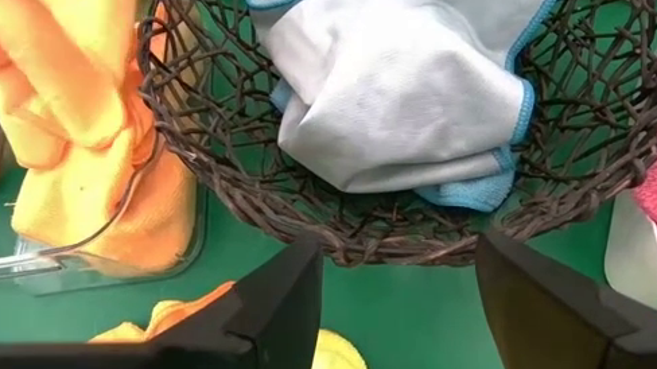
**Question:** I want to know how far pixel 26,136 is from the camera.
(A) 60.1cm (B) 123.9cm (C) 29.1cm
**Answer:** (C)

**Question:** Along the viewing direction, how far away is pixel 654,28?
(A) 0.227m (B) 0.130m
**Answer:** (A)

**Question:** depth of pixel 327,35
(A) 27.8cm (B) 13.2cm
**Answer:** (A)

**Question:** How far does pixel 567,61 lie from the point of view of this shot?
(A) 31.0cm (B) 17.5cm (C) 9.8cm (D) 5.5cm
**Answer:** (A)

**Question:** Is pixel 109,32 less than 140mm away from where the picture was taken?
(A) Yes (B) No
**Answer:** (B)

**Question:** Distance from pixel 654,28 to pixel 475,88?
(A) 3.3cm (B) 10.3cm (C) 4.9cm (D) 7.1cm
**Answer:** (B)

